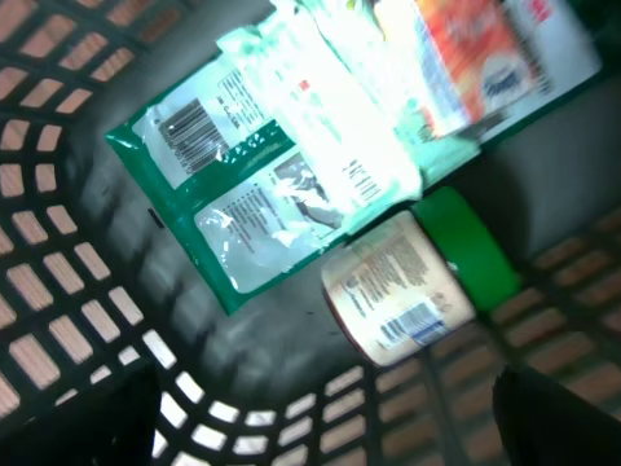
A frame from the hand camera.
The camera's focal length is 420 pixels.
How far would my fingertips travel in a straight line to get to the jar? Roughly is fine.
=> The distance from the fingertips to the jar is 12 cm.
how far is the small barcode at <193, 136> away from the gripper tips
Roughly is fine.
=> Distance from the fingertips to the small barcode at <193, 136>: 21 cm.
